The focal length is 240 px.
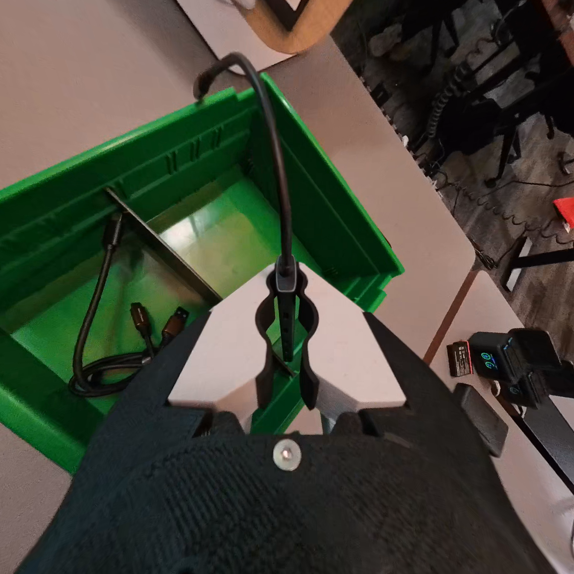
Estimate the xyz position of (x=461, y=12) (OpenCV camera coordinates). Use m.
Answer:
(1.352, -2.122, 1.863)

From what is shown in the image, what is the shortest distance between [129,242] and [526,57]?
5.459 ft

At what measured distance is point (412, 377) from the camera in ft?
0.230

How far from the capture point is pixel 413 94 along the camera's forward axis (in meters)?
1.566

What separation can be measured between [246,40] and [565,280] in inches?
124.33

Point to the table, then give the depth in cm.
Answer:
(388, 174), 38.6 cm

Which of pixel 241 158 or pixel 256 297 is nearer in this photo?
pixel 256 297

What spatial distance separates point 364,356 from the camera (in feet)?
0.249

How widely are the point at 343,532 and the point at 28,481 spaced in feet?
0.921

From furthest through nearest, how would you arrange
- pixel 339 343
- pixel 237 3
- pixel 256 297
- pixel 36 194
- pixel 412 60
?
pixel 412 60
pixel 237 3
pixel 36 194
pixel 256 297
pixel 339 343

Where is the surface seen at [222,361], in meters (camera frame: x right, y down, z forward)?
(-0.020, 0.023, 0.074)

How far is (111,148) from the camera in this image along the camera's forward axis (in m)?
0.146

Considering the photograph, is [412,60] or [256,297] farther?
[412,60]

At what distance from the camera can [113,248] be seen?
180mm

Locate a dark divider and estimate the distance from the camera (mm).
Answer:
(164, 248), 184 mm

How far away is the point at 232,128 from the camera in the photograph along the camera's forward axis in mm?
218

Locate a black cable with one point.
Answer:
[275,146]

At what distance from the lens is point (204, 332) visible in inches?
3.32

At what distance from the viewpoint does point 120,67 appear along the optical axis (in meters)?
0.246

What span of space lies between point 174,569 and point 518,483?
0.676 m

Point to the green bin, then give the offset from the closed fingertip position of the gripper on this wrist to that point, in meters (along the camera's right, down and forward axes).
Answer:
[338, 198], offset (0.049, -0.068, 0.074)
